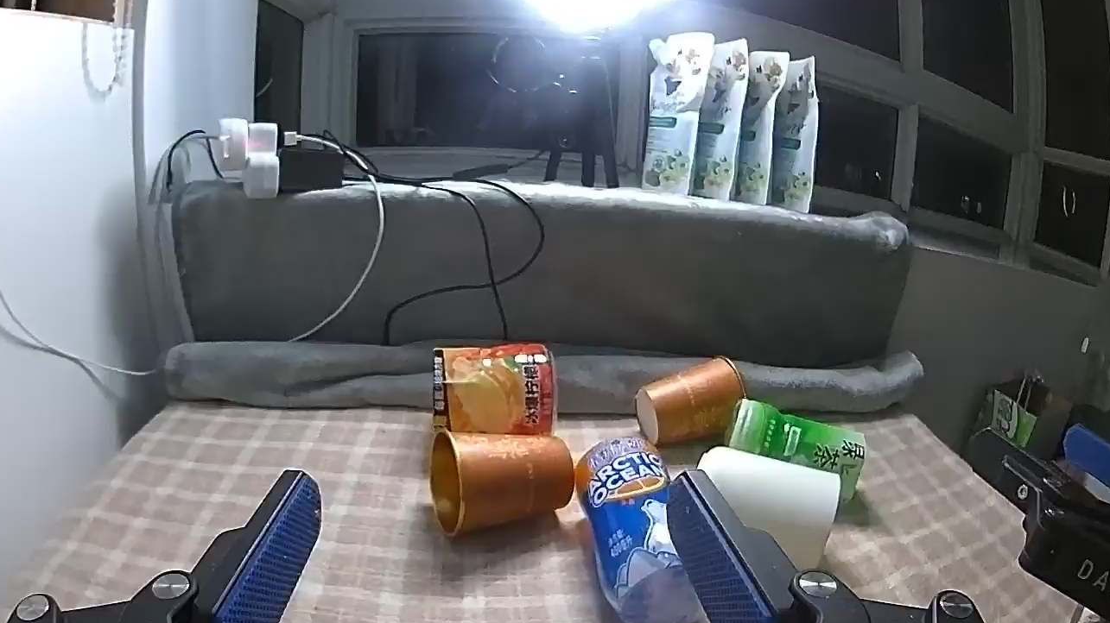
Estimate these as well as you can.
Question: Checking: how far is the gold cup at pixel (487,479) from my camera right now?
A: 31cm
B: 57cm
C: 105cm
Answer: A

Question: Is the gold cup at pixel (487,479) small enough across to fit a 9cm opening?
A: No
B: Yes
Answer: B

